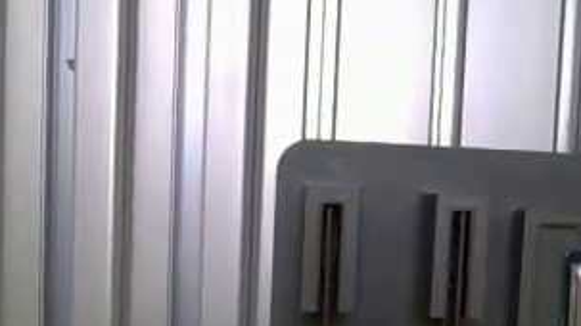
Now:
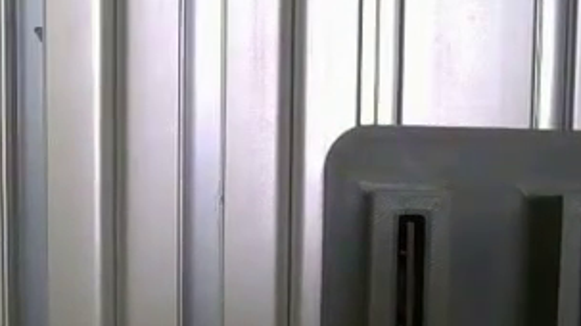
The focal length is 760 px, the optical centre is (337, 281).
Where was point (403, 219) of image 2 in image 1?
[325, 206]
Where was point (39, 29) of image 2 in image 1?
[71, 61]
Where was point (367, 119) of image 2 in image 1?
[309, 135]
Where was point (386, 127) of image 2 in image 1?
[321, 142]
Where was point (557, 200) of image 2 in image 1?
[434, 196]
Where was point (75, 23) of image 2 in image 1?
[99, 60]
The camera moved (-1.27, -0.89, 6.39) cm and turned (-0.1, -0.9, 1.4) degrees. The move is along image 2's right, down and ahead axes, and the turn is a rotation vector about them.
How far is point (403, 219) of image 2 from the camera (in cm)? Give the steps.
Match in image 1: (325, 206)
Lens distortion: small
With the camera's turn undone = (325, 206) rotated by (0.1, 0.9, -1.4) degrees = (335, 205)
Shift in x = 335 − 403 = -68 px
Pixels from centre = 335 − 337 = -2 px
Depth = (focal length × move right − pixels from centre × move ahead) ÷ shift = (760 × (-1.27) − (-2) × 6.39) ÷ (-68) = (-965.2 − (-12.78)) ÷ (-68) = -952.42 ÷ (-68) = 14.0 cm
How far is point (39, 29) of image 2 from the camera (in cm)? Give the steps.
Match in image 1: (71, 61)
Lens distortion: small
With the camera's turn undone = (71, 61) rotated by (0.1, 0.9, -1.4) degrees = (79, 67)
Shift in x = 79 − 39 = 40 px
Pixels from centre = 79 − 337 = -258 px
Depth = (focal length × move right − pixels from centre × move ahead) ÷ shift = (760 × (-1.27) − (-258) × 6.39) ÷ 40 = (-965.2 − (-1648.62)) ÷ 40 = 683.42 ÷ 40 = 17.1 cm
